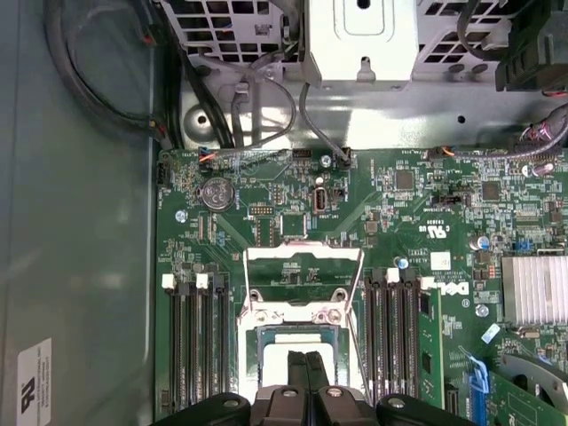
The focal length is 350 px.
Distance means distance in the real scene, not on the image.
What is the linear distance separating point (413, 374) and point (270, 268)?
0.367ft

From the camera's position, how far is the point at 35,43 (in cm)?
11.9

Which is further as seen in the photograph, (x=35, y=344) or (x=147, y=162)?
(x=147, y=162)

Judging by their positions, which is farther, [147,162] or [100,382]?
[147,162]

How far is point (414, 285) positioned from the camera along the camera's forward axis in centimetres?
21.6

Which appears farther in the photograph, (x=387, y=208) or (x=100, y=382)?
(x=387, y=208)

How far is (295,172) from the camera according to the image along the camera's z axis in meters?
0.23

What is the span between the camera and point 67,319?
0.443 feet

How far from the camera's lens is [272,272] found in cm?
22.7

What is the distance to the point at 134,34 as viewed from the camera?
20.1 cm

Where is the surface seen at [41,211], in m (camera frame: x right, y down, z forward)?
(-0.085, -0.002, 0.121)

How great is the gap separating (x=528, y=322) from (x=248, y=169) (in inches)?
7.89

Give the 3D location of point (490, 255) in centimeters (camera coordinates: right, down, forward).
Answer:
(13.4, 2.5, 22.7)

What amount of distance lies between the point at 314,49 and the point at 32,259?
136 millimetres

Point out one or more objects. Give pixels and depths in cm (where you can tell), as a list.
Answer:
- cpu cover (303, 254)
- green board (267, 190): 23.0 cm

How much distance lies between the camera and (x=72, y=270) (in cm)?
13.9

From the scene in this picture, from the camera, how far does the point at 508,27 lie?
7.90 inches

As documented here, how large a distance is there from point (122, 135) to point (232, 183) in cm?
7.2
